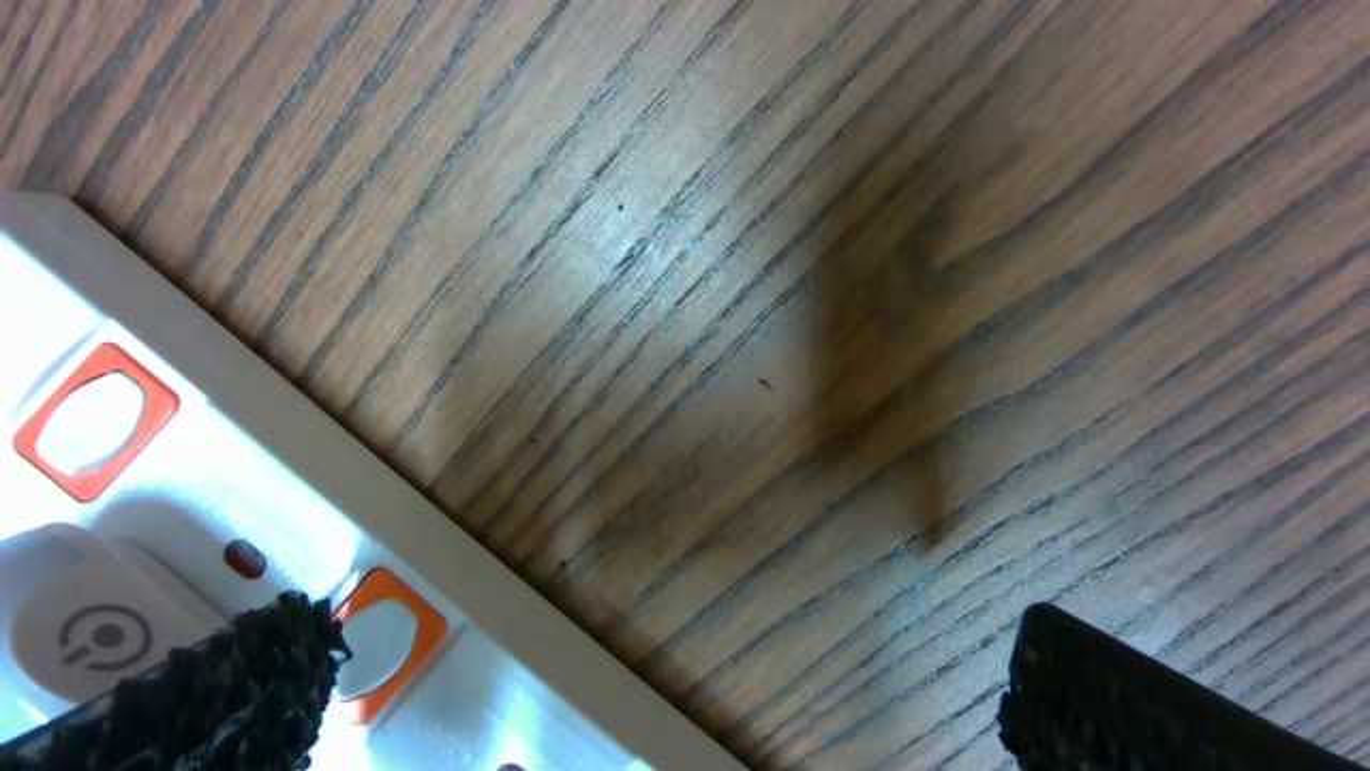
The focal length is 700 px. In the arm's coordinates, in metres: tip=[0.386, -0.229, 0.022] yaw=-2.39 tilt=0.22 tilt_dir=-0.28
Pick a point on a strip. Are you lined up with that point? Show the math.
Strip: pixel (129, 515)
Where the gripper would land: (696, 545)
Error right in the picture: about -0.083 m
Error up in the picture: about 0.012 m
Picture right, in the arm's axes = (cos(yaw), sin(yaw)) = (cos(-2.39), sin(-2.39)) = (-0.731, -0.683)
Picture up, in the arm's axes = (-sin(yaw), cos(yaw)) = (0.683, -0.731)
Move = error right * picture right + error up * picture up = -0.083 * (-0.731, -0.683) + 0.012 * (0.683, -0.731) = (0.069, 0.048) m
Goal = tip + move = (0.386, -0.229) + (0.069, 0.048) = (0.455, -0.181) m
Distance to move = sqrt(0.069^2 + 0.048^2) = 0.084 m
Lined up (within 0.02 m)? 0.084 >= 0.02, so no
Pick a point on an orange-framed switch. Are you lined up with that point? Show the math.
Orange-framed switch: pixel (384, 635)
Where the gripper would land: (696, 545)
Error right in the picture: about -0.046 m
Error up in the picture: about -0.007 m
Picture right, in the arm's axes = (cos(yaw), sin(yaw)) = (cos(-2.39), sin(-2.39)) = (-0.731, -0.683)
Picture up, in the arm's axes = (-sin(yaw), cos(yaw)) = (0.683, -0.731)
Move = error right * picture right + error up * picture up = -0.046 * (-0.731, -0.683) + (-0.007) * (0.683, -0.731) = (0.029, 0.037) m
Goal = tip + move = (0.386, -0.229) + (0.029, 0.037) = (0.415, -0.192) m
Distance to move = sqrt(0.029^2 + 0.037^2) = 0.047 m
Lined up (within 0.02 m)? 0.047 >= 0.02, so no
